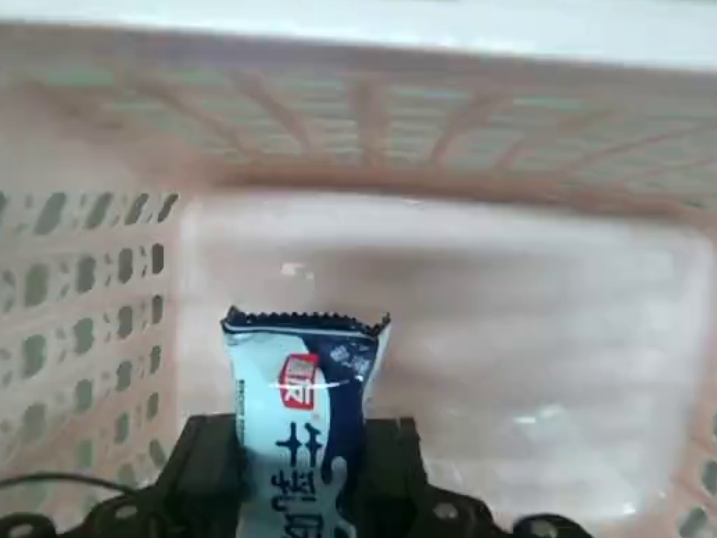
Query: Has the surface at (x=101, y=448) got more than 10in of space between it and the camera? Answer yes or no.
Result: No
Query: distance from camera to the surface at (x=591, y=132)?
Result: Roughly 4.6in
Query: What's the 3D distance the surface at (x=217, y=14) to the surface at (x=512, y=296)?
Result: Roughly 7.6in
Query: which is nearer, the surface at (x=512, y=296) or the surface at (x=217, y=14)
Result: The surface at (x=217, y=14)
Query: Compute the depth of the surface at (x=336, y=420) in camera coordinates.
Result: Roughly 4.6in
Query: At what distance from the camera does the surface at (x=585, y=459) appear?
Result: Roughly 9.8in
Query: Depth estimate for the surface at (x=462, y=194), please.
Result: Roughly 9.1in
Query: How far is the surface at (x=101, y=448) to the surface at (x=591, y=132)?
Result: Roughly 7.7in
